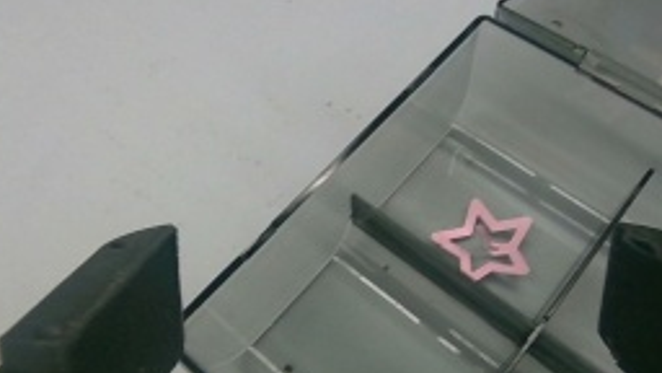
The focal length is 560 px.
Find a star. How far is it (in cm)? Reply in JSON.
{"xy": [502, 249], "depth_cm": 17.0}
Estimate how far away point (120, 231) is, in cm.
18.5
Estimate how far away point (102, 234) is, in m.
0.185
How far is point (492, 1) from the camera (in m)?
0.225
